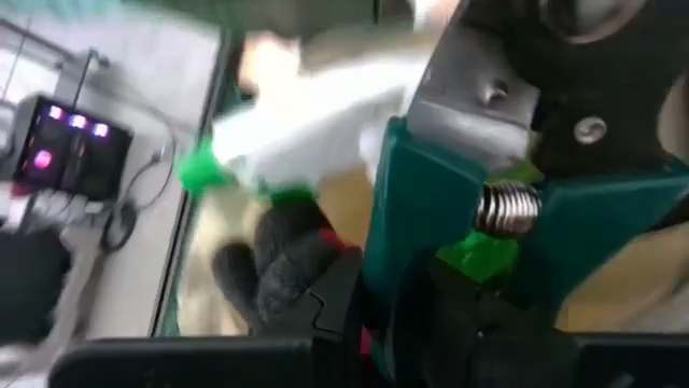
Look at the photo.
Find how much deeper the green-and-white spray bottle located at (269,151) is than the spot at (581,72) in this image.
44 mm behind.
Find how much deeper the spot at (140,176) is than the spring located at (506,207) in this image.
1933 mm behind.
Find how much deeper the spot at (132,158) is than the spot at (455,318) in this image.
2030 mm behind.
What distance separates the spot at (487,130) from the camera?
That's 66 mm.
